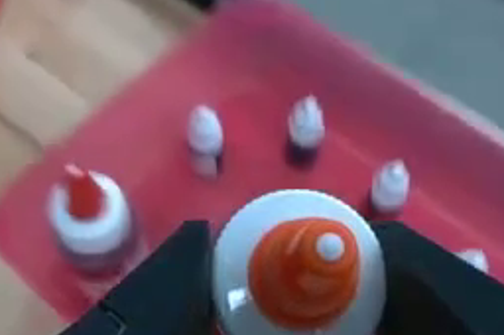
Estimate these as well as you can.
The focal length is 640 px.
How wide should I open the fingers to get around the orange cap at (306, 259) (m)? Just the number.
0.015
